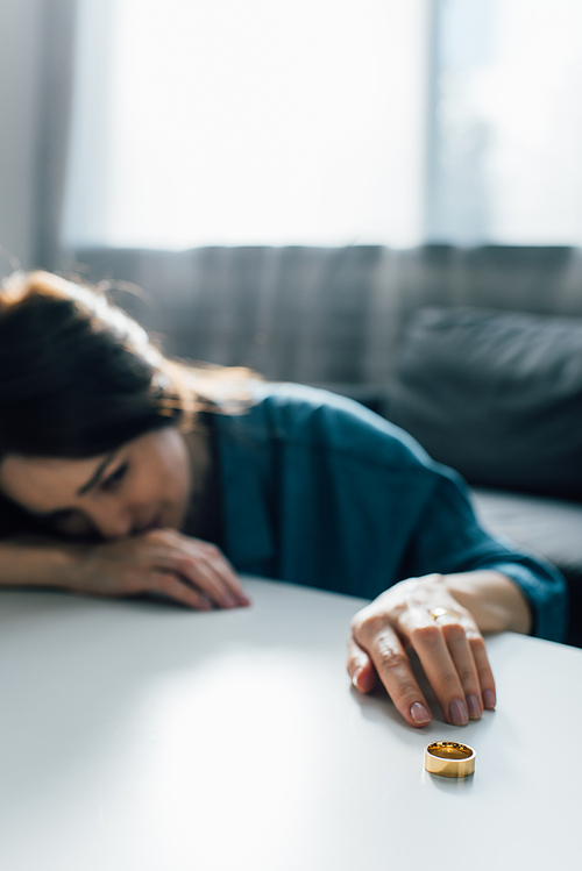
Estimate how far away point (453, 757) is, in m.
0.419
